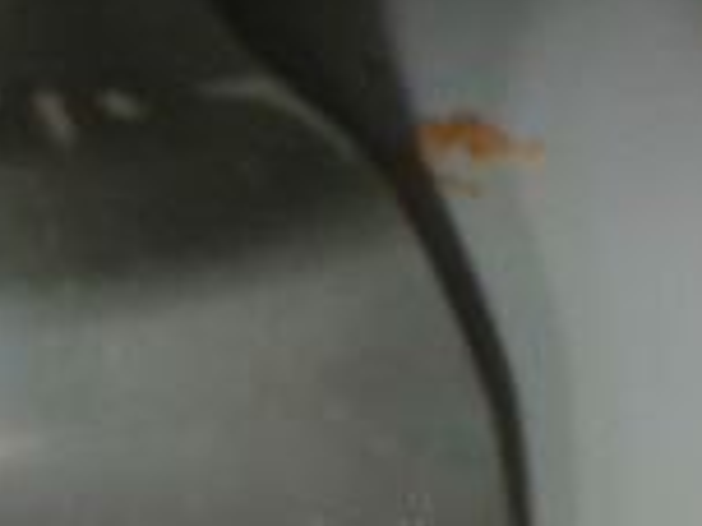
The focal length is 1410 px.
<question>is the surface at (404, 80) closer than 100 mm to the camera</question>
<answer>Yes</answer>
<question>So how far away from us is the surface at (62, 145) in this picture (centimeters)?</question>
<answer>Close to 7.1 cm.</answer>
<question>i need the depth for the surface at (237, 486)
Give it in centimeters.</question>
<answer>That's 7.5 cm.</answer>
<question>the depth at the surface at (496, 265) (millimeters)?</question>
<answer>The surface at (496, 265) sits about 72 mm away.</answer>
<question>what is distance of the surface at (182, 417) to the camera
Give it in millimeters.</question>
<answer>I'd say 74 mm.</answer>
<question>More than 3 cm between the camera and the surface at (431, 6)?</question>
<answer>Yes</answer>
